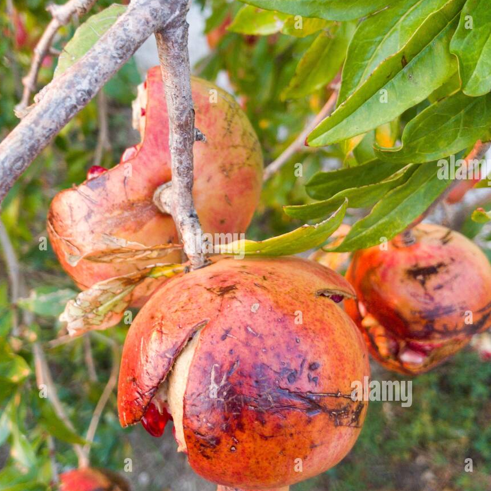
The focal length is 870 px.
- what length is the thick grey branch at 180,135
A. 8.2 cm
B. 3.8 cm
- A
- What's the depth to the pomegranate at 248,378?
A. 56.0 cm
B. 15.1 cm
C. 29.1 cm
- C
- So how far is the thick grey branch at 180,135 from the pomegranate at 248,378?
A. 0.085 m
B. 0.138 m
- A
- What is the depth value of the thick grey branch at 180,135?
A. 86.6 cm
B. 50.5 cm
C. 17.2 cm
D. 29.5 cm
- D
